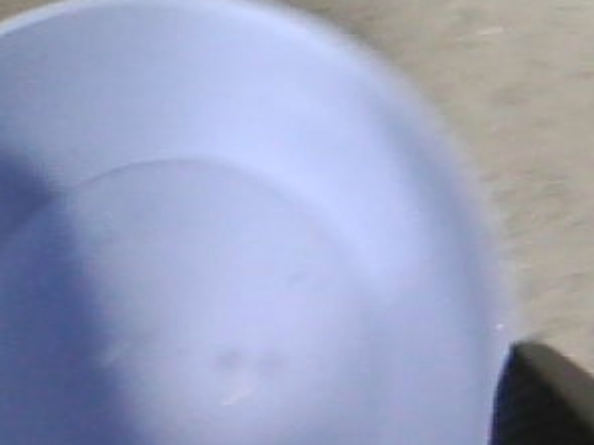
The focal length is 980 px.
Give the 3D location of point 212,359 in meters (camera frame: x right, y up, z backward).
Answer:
(-0.022, -0.035, -0.252)

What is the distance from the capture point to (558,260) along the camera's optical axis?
265 millimetres

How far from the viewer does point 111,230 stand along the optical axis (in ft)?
0.836

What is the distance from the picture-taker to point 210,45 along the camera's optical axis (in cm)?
21.2

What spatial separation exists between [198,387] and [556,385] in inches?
6.16

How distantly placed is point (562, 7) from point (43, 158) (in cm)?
15.2

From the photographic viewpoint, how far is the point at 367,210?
0.227 meters

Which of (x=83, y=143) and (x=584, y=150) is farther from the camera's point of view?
(x=584, y=150)

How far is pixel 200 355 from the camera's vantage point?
0.252 m

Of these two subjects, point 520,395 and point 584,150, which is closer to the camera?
point 520,395

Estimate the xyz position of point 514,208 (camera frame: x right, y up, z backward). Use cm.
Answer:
(5.8, 0.4, -26.9)

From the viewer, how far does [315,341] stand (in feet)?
0.809

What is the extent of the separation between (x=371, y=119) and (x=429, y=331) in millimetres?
46

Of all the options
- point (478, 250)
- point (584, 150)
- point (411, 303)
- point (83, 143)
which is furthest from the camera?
point (584, 150)

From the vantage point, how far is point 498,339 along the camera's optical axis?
18.8 centimetres

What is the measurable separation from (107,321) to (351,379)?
64 millimetres

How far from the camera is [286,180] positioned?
245 mm

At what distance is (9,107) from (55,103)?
0.011m

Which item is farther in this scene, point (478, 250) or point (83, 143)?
point (83, 143)

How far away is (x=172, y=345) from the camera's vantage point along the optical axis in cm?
25.3

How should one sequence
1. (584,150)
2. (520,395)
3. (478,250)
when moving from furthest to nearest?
(584,150) > (478,250) > (520,395)

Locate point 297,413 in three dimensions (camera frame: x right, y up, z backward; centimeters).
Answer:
(0.0, -4.6, -24.4)

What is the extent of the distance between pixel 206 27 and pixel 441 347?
8.3 centimetres
